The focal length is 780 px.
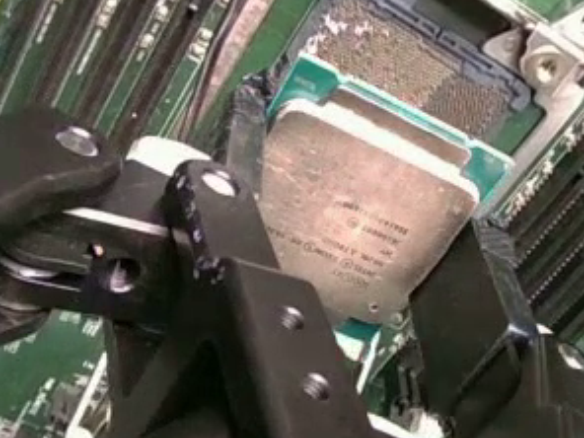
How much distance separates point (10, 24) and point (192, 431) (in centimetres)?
11.9

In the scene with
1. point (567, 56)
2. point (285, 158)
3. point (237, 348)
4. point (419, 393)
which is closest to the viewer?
point (237, 348)

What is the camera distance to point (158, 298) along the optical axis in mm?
108

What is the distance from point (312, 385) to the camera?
0.080 m

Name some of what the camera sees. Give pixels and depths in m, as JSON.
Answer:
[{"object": "cpu", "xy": [362, 225], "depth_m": 0.145}]

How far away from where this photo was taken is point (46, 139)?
10.3cm

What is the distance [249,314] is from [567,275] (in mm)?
136

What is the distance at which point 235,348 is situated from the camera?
82 mm

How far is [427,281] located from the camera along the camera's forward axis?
152 mm

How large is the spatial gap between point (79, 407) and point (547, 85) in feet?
0.503

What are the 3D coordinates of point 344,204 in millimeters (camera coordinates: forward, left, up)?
(143, -10, 3)

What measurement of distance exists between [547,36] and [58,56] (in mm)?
104

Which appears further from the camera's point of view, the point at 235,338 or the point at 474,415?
the point at 474,415

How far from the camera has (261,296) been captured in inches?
3.45

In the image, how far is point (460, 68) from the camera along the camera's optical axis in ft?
0.555

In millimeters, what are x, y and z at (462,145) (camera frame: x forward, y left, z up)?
(144, -32, 14)

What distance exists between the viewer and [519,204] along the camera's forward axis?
190mm

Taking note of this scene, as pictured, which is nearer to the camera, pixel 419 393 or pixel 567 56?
pixel 567 56
